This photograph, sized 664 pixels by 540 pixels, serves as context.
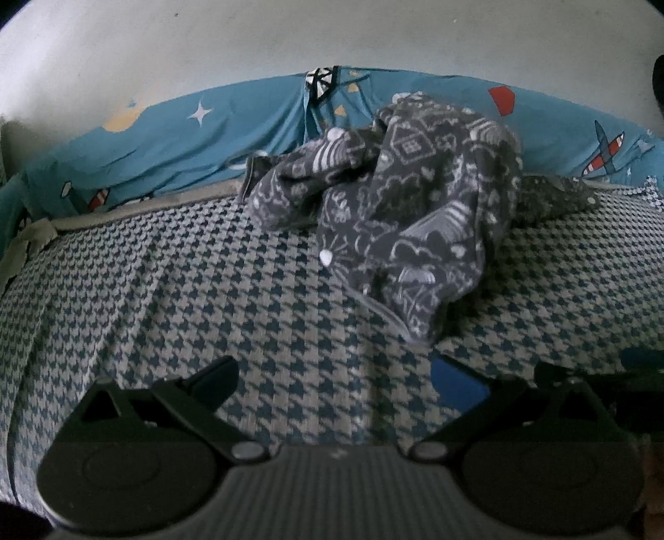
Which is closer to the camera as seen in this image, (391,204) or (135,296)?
(391,204)

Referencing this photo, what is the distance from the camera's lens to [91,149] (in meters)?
0.419

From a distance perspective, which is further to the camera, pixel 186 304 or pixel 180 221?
pixel 180 221

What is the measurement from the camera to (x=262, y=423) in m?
0.220

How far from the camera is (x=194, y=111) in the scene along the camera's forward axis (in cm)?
42.2

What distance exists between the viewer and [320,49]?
0.435 m

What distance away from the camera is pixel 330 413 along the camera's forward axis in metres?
0.224

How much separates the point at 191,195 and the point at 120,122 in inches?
9.37

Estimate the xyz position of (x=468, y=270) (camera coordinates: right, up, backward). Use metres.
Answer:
(0.101, 0.013, -0.227)

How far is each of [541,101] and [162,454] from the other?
2.289 feet

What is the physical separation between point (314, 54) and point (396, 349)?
0.513 metres

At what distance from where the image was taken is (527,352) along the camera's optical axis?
246mm

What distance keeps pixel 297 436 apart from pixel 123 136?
1.901 feet

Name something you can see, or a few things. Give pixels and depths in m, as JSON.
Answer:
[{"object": "pale wall", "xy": [290, 38], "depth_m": 0.415}, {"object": "blue printed sheet", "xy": [166, 141], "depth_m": 0.437}]

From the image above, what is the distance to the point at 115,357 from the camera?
26.0cm

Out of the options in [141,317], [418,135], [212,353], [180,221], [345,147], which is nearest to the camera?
[418,135]

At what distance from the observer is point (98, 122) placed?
17.55 inches

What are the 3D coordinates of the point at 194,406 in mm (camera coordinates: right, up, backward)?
(-42, -35, -79)
